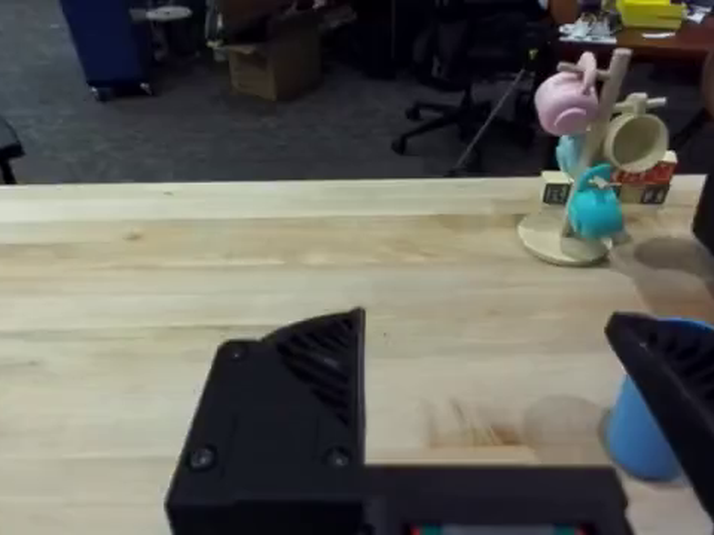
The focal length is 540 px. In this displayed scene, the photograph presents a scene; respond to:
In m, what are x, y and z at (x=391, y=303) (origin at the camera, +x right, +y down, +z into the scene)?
(0.033, 0.034, 0.510)

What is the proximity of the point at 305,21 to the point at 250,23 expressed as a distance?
336 millimetres

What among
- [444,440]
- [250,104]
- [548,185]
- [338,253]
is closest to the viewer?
[444,440]

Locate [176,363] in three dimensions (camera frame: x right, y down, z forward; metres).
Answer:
(-0.154, 0.082, 0.466)

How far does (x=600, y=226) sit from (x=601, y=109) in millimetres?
113

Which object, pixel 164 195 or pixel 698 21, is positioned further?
pixel 698 21

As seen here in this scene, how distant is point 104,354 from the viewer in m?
0.476

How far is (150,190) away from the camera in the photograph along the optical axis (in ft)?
2.211

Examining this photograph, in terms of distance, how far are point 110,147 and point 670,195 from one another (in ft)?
9.158

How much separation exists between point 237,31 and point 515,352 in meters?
3.342

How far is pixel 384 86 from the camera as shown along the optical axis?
339.9 cm

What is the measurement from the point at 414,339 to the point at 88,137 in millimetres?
2973

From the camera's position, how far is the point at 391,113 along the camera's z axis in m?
3.115

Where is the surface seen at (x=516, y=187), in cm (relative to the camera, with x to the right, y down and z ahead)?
(19.8, -9.8, 66.6)

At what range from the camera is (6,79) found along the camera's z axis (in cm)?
356.8

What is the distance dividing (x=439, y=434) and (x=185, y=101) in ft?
10.656

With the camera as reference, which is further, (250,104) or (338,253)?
(250,104)

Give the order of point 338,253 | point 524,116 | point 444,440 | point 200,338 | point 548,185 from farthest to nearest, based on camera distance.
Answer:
point 524,116, point 548,185, point 338,253, point 200,338, point 444,440

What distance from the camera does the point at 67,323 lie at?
0.505 metres

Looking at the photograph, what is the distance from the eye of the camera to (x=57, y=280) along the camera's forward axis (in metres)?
0.551

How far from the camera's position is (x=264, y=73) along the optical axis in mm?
3314

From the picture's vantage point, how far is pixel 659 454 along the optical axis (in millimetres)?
359

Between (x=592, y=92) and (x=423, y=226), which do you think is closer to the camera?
(x=592, y=92)
